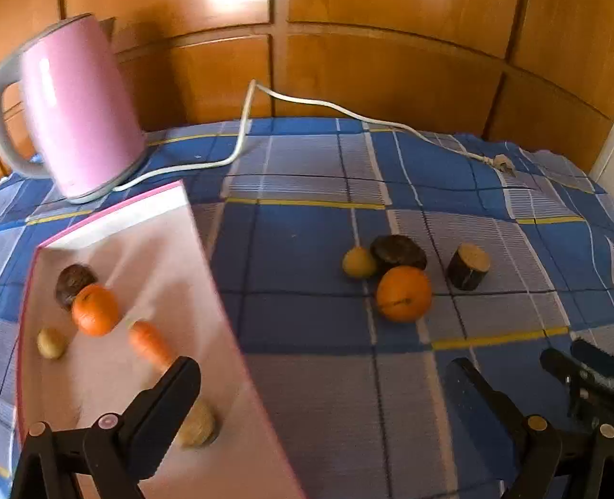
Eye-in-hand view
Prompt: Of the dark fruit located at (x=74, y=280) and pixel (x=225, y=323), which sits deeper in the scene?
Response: That would be the dark fruit located at (x=74, y=280).

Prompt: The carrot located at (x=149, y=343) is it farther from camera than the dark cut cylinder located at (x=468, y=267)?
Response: No

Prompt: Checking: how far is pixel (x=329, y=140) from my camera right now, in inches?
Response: Depth: 14.9 in.

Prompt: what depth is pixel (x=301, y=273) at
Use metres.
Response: Roughly 0.232 m.

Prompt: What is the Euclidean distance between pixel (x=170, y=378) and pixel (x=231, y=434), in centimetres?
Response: That's roughly 8.8 cm.

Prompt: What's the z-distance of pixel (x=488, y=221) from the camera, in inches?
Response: The camera is 11.4 in from pixel (x=488, y=221).

